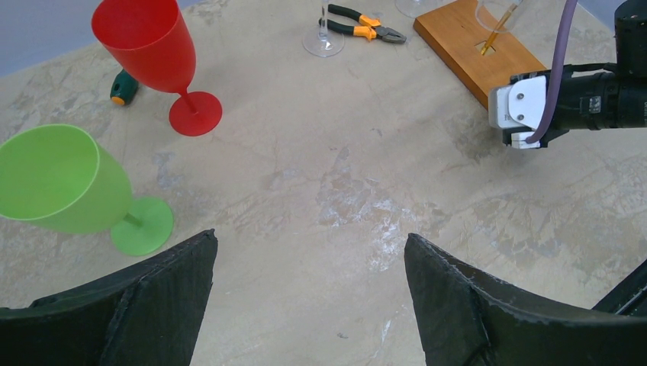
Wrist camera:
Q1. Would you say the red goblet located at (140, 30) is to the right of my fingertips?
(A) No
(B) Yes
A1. (A)

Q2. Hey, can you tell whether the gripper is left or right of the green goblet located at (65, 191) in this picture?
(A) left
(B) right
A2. (B)

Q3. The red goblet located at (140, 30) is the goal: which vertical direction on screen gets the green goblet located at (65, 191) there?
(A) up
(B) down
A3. (A)

